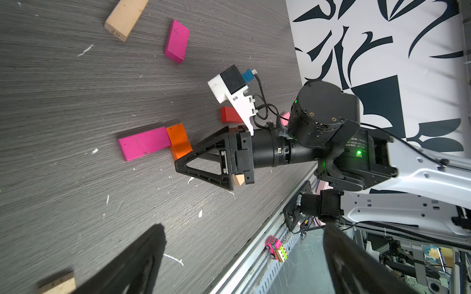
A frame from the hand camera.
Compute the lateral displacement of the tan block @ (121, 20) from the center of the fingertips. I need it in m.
About 0.156 metres to the left, I think.

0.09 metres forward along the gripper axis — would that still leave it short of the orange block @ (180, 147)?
Yes.

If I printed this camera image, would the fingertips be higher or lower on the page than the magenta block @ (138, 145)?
The fingertips are lower in the camera image.

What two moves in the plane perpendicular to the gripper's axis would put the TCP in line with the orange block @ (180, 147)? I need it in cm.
Move 9.3 centimetres to the left and 3.7 centimetres down.

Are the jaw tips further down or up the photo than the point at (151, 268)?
The jaw tips are further up in the photo.

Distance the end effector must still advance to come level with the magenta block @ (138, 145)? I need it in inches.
5.1 inches forward.

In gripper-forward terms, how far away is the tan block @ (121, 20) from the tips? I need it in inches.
Around 7.8 inches to go.

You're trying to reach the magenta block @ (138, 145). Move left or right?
left

